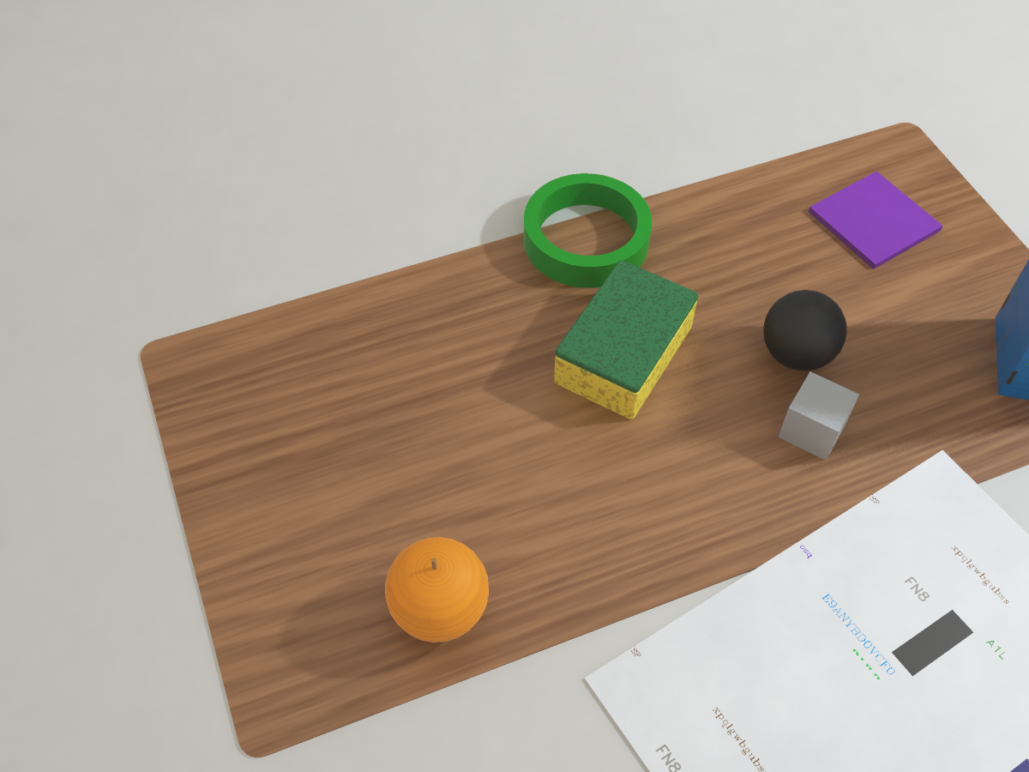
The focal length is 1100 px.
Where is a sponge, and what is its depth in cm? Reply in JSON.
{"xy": [625, 339], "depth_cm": 75.7}
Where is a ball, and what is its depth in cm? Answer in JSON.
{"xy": [804, 330], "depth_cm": 74.8}
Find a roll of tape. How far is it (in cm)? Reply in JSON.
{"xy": [585, 195], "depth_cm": 87.5}
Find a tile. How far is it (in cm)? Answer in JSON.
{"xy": [875, 220], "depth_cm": 86.8}
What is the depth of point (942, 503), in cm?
72.8
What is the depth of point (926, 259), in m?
0.852
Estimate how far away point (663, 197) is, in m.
0.889
